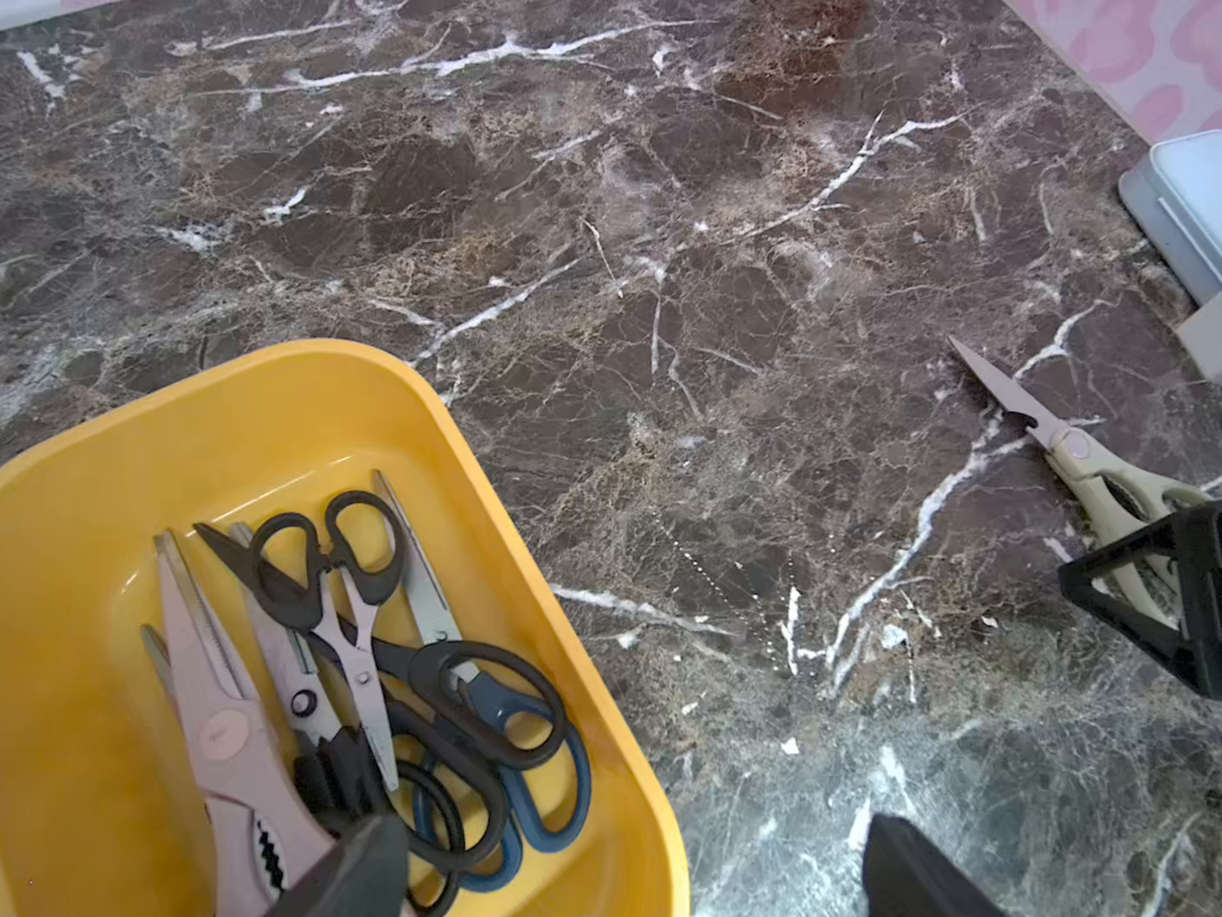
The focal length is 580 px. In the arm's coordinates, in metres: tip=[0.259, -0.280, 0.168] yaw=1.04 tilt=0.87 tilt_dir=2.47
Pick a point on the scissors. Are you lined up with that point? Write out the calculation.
Scissors: at (1093, 470)
Going straight down, the gripper lands at: (573, 805)
Gap right in the image ≈ 0.267 m
Gap up in the image ≈ 0.149 m
Image right, in the arm's axes = (cos(yaw), sin(yaw)) = (cos(1.04), sin(1.04)) = (0.506, 0.862)
Image up, in the arm's axes = (-sin(yaw), cos(yaw)) = (-0.862, 0.506)
Move = gap right × image right + gap up × image up = 0.267 × (0.506, 0.862) + 0.149 × (-0.862, 0.506) = (0.007, 0.306) m
New position = tip + move = (0.259, -0.280) + (0.007, 0.306) = (0.266, 0.026) m
Distance to move = √(0.007² + 0.306²) = 0.306 m
Lined up (within 0.02 m)? 0.306 ≥ 0.02, so no
